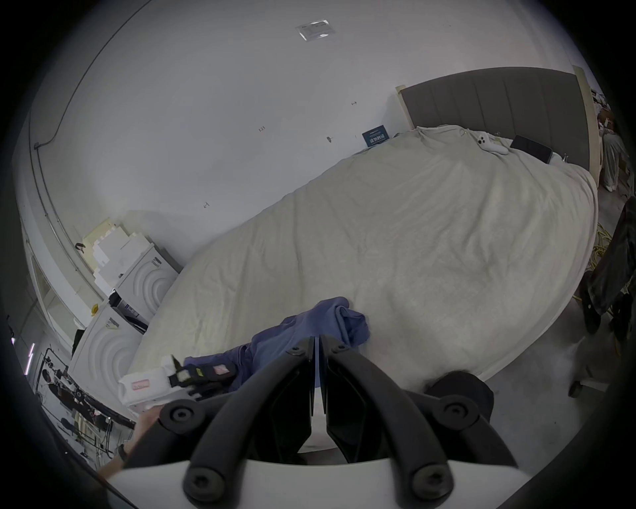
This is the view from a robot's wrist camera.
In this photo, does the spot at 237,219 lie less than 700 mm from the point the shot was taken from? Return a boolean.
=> False
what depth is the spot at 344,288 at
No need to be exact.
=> 351 mm.
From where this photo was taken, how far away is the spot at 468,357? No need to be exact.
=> 162 mm.
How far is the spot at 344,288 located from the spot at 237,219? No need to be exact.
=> 1187 mm.
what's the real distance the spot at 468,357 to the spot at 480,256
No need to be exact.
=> 168 mm.
